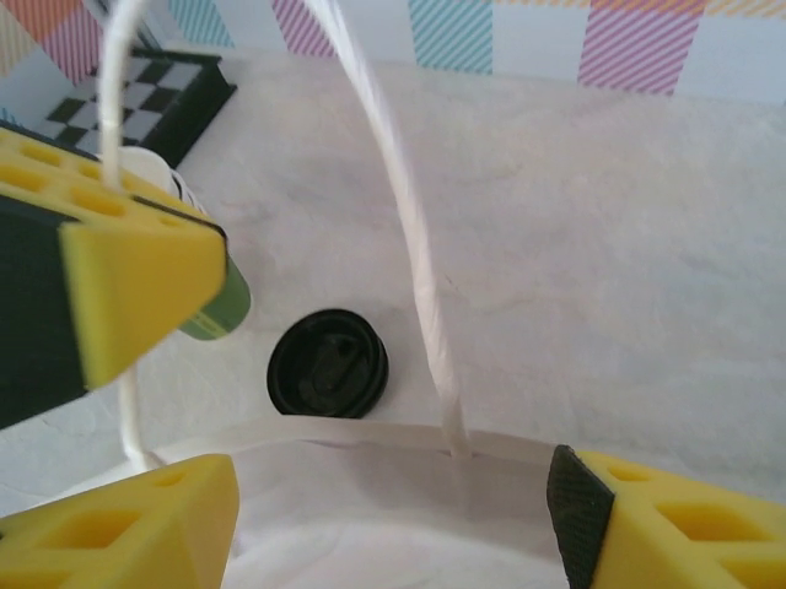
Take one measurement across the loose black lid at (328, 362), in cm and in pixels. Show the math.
True size ≈ 9.2 cm
Edge pixels: (270, 359), (389, 366)
Apparent size = sqrt((389 - 270)^2 + (366 - 359)^2) = 119 px
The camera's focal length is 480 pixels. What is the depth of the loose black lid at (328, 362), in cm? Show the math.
Distance = focal length * true size / apparent size = 480 * 9.2 / 119 = 37.1 cm
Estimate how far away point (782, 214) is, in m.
0.374
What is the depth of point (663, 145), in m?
0.427
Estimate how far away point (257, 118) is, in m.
0.555
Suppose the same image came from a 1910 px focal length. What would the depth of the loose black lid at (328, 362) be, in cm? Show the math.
Distance = focal length * true size / apparent size = 1910 * 9.2 / 119 = 147.7 cm
